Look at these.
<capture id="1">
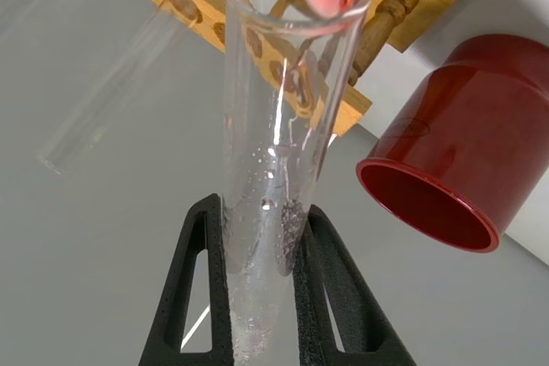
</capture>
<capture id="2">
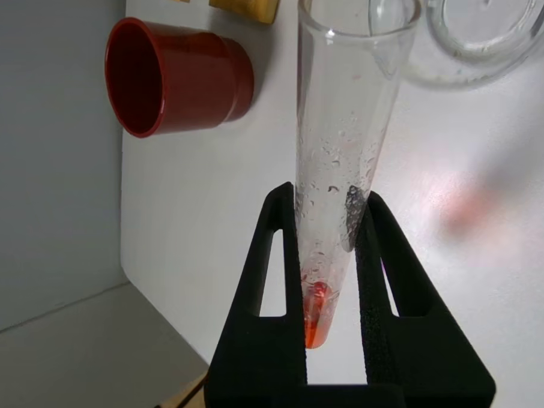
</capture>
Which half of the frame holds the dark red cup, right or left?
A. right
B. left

B

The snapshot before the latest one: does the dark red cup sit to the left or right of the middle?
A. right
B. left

A

